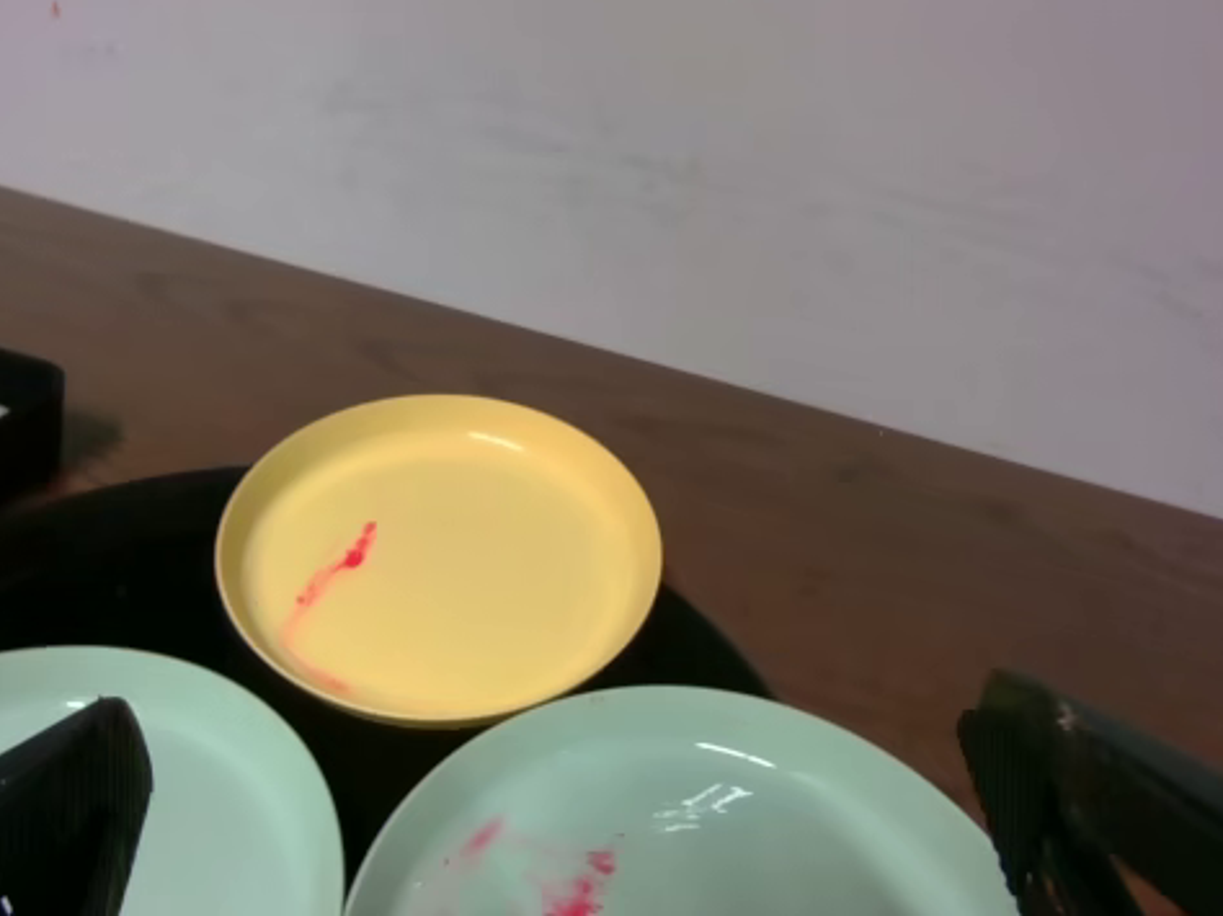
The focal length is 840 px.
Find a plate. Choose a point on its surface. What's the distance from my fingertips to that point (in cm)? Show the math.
Where the fingertips would meet: pixel (532, 755), depth ≈ 9.5 cm
Plate: pixel (677, 801), depth ≈ 27.5 cm
Forward = object depth - fingertip depth = 27.5 - 9.5 = 18.0 cm
Right of the fingertips ≈ 4.7 cm
Down from the fingertips ≈ 8.1 cm
Distance = √(forward² + right² + down²) = √(18.0² + 4.7² + 8.1²) = 20.3 cm
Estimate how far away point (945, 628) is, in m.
0.393
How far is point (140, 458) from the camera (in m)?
0.427
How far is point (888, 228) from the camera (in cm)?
52.7
